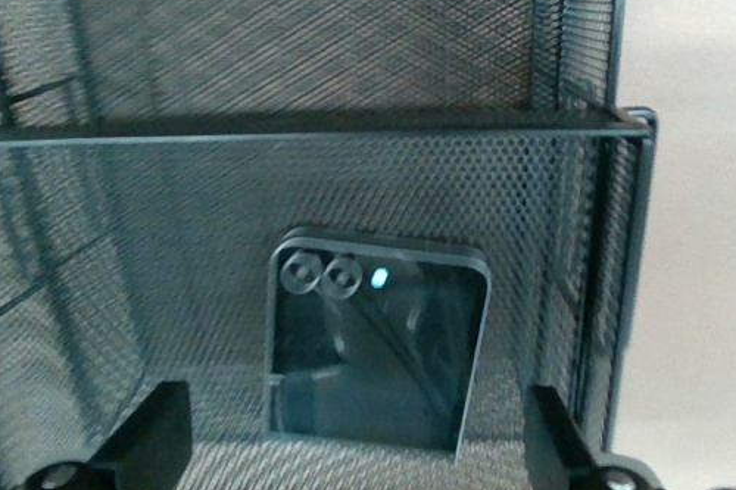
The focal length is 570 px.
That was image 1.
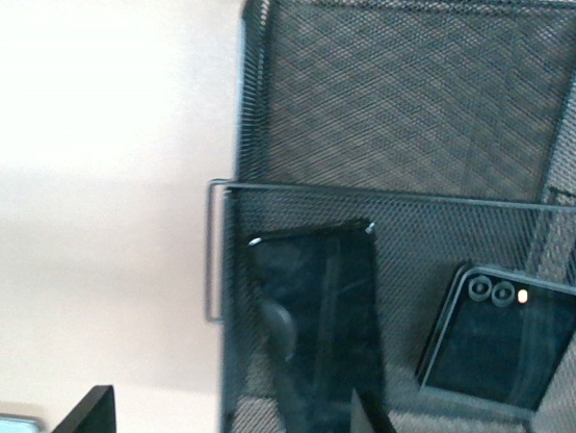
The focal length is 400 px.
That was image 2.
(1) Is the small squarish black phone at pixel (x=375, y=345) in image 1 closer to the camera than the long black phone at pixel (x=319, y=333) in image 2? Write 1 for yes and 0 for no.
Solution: 1
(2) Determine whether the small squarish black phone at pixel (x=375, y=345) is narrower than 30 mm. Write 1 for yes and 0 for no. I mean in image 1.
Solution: 0
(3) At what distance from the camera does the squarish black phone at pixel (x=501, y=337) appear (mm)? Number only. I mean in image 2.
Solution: 229
